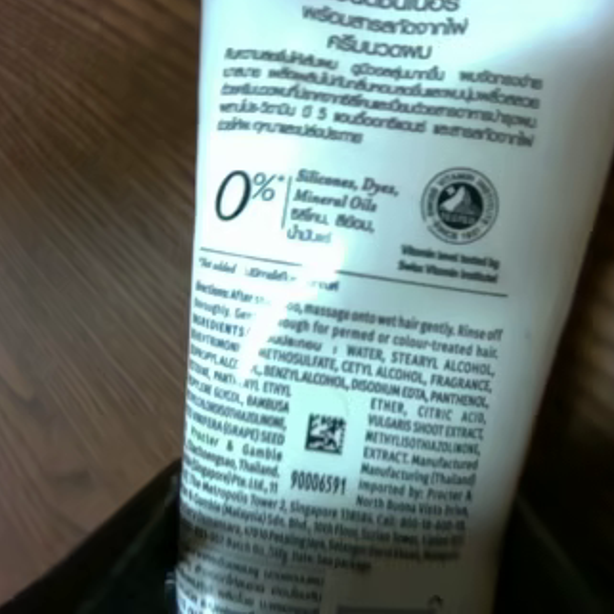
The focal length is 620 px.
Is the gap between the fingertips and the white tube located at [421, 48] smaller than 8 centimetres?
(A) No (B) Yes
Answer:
B
